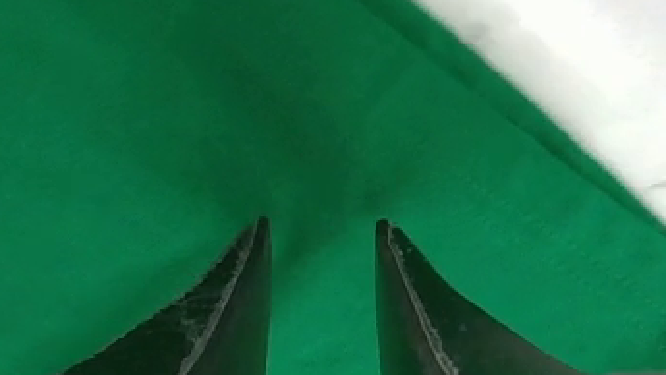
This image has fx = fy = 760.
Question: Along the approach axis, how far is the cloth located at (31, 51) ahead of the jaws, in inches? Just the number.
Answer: 0.9

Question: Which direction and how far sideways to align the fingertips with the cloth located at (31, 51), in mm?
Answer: left: 53

